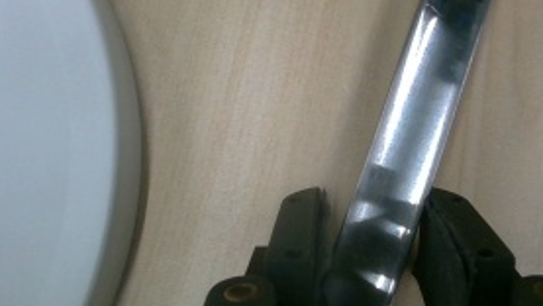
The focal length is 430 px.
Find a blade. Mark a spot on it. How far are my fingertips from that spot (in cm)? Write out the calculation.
Where the fingertips would meet: pixel (367, 224), depth ≈ 11.4 cm
Blade: pixel (375, 238), depth ≈ 8.9 cm
Forward = object depth - fingertip depth = 8.9 - 11.4 = -2.5 cm
Right of the fingertips ≈ 0.0 cm
Down from the fingertips ≈ 0.1 cm
Total distance = sqrt(forward^2 + right^2 + down^2) = sqrt((-2.5)^2 + 0.0^2 + 0.1^2) = 2.5 cm
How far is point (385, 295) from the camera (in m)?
0.088
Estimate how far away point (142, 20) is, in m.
0.119
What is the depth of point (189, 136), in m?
0.117
